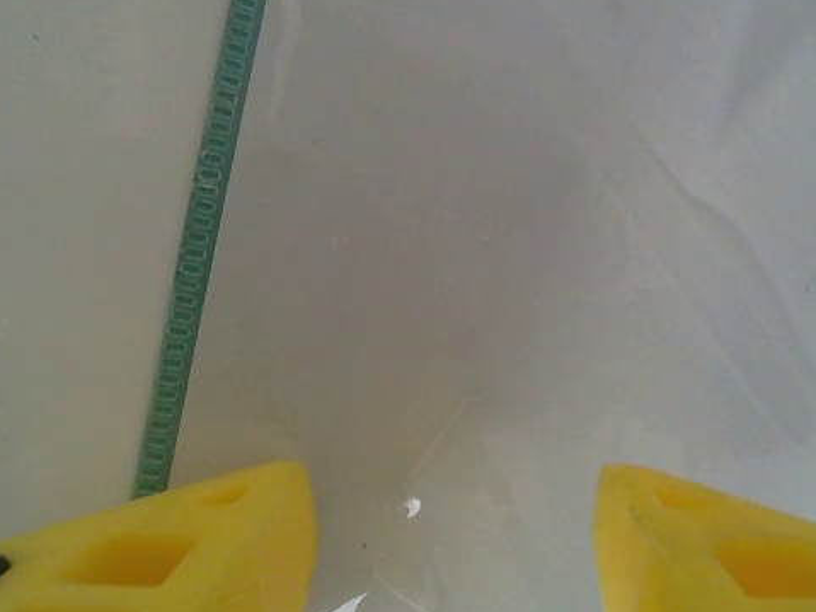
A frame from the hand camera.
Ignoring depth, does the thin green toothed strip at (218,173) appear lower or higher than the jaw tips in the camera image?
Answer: higher
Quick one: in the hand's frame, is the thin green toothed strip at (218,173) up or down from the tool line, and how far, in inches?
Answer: up: 1.7 inches
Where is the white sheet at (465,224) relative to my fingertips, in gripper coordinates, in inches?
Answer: right: 0.1 inches, up: 1.2 inches and forward: 1.0 inches
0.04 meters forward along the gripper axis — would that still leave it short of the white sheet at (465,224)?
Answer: no
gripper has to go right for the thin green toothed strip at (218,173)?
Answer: no
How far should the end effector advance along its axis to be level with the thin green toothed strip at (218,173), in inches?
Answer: 0.5 inches
